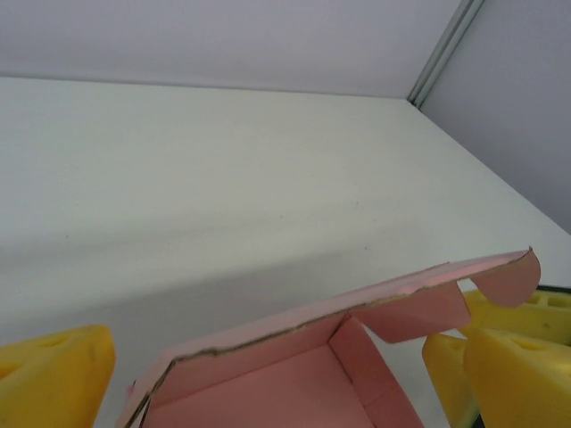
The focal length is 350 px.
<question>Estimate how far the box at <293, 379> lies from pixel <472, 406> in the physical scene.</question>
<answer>15.3 cm</answer>
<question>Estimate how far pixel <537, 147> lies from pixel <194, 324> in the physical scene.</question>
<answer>62.6 cm</answer>
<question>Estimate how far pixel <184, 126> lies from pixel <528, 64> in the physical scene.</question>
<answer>57.5 cm</answer>
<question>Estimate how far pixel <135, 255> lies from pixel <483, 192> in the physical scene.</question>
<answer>50.4 cm</answer>
